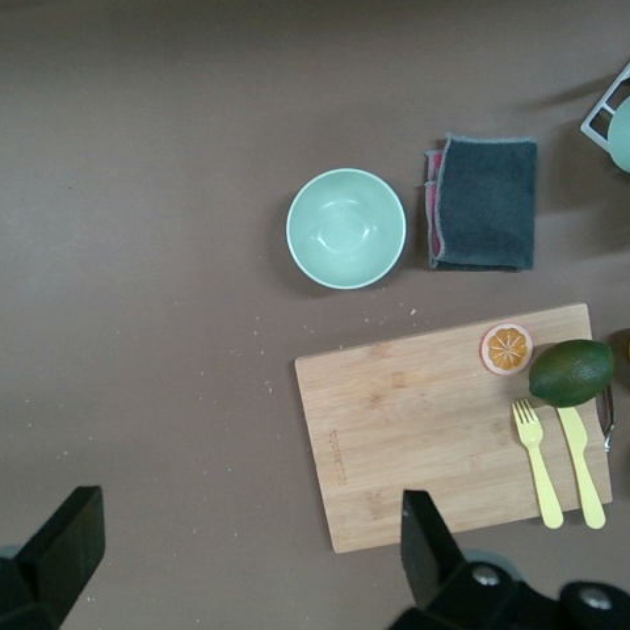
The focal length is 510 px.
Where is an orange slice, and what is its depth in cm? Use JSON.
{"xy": [507, 344], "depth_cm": 55.4}
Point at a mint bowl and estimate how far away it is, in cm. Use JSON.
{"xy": [347, 226], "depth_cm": 54.7}
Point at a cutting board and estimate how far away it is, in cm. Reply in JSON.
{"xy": [408, 412], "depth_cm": 57.0}
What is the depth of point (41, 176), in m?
0.562
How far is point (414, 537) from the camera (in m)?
0.131
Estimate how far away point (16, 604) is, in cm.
9.4
